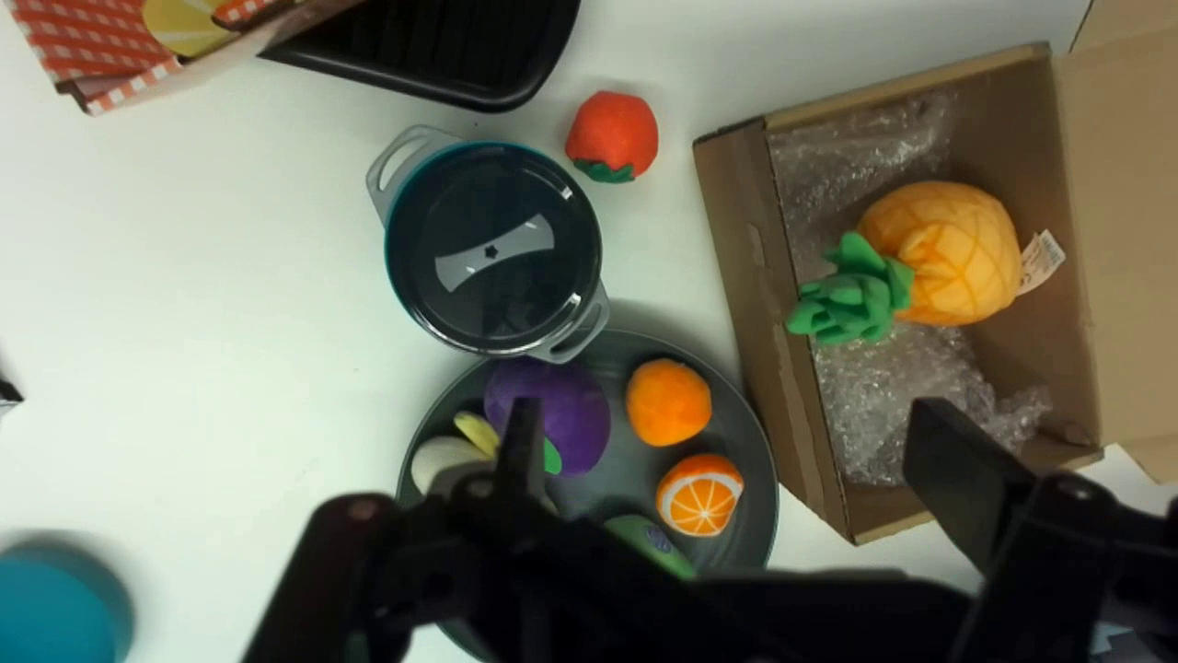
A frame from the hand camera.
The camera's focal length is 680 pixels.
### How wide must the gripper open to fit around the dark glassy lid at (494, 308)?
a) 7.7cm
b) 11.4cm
b)

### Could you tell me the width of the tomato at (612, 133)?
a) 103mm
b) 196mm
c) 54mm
c)

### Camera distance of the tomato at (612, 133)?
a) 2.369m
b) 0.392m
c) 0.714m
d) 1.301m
b)

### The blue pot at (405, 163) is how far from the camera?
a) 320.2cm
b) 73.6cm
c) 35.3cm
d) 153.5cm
c)

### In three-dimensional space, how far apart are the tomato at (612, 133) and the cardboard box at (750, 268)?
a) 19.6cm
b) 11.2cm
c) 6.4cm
b)

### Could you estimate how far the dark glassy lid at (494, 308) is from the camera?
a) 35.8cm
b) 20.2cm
a)

